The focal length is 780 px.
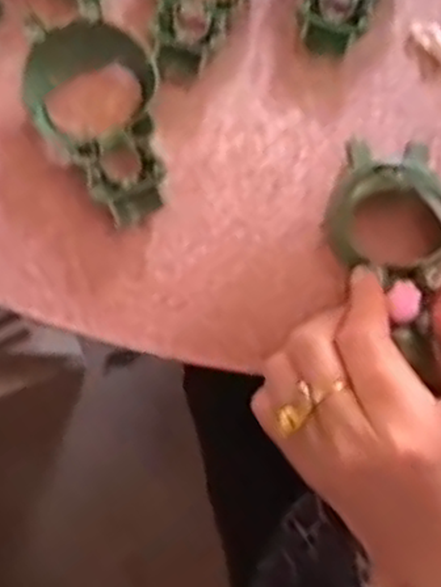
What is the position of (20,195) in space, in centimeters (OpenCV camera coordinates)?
(-9.4, -4.7, 36.0)

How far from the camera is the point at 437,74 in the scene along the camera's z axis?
377mm

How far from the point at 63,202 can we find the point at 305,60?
5.33 inches

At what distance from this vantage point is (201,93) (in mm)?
368

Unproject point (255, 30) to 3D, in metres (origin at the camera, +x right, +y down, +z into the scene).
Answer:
(0.017, -0.130, 0.372)

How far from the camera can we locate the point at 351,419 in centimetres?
30.6

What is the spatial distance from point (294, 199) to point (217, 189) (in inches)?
1.45

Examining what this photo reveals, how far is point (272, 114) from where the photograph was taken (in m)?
0.369

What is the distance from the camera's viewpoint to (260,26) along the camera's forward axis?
37.2 centimetres

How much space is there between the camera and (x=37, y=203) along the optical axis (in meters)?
0.361

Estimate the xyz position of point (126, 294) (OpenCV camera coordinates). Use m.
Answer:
(-0.043, -0.001, 0.357)

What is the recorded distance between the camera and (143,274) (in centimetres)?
35.9

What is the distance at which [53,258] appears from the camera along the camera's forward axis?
358 mm

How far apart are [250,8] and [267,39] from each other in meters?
0.018

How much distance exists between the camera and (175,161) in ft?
1.196
